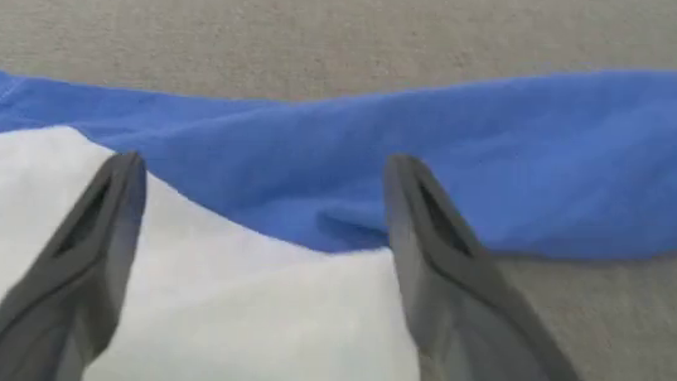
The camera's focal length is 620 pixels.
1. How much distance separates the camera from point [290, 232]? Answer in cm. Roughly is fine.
Approximately 23 cm
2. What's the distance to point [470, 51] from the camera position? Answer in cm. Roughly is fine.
Approximately 33 cm
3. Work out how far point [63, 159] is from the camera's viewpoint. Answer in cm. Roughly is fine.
Approximately 24 cm
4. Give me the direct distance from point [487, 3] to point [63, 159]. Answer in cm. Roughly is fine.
Approximately 26 cm
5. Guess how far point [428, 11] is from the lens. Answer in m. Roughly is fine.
Approximately 0.36 m
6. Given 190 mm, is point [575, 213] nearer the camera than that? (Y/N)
N
